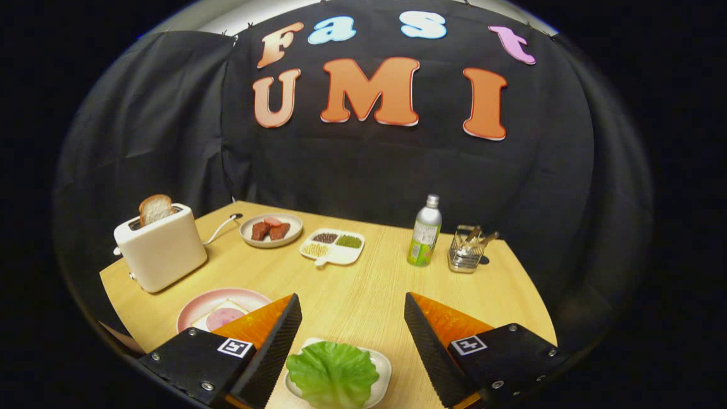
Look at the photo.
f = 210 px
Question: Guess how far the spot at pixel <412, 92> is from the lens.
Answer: 0.582 m.

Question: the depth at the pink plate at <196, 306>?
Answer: 0.224 m.

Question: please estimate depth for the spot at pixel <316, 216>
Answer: 0.686 m.

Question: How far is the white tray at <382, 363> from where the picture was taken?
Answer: 0.197 m.

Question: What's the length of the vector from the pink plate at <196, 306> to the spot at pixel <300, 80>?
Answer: 0.932 m.

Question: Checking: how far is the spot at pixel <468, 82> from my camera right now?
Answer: 0.507 m.

